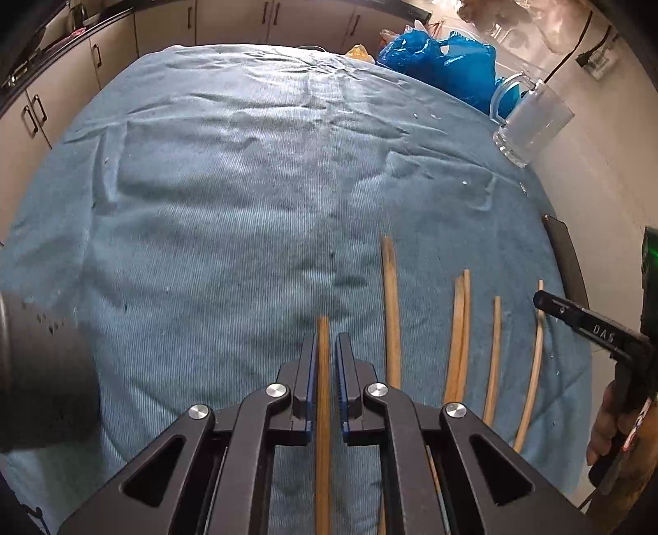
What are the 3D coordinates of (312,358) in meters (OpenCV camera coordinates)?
(-0.006, 0.034, 0.100)

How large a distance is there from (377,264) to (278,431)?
0.114 metres

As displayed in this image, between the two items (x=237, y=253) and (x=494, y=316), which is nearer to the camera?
(x=237, y=253)

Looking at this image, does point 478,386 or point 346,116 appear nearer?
point 478,386

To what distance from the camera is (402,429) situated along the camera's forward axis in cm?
6.0

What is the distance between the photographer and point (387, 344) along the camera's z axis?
138 mm

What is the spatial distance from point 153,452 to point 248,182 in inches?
6.12

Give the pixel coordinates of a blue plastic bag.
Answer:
(444, 61)

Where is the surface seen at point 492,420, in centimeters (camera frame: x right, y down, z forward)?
(12.3, 10.8, 13.4)

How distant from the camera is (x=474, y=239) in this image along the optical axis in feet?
0.624

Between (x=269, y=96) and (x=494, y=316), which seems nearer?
(x=494, y=316)

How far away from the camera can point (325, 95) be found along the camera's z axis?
21.7 cm

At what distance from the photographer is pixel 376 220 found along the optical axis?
168mm

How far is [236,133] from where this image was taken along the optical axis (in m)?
0.168

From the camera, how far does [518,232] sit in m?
0.220

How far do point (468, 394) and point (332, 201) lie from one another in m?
0.162

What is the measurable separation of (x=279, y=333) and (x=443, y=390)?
0.107 metres

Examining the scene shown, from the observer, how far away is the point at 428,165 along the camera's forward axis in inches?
8.27
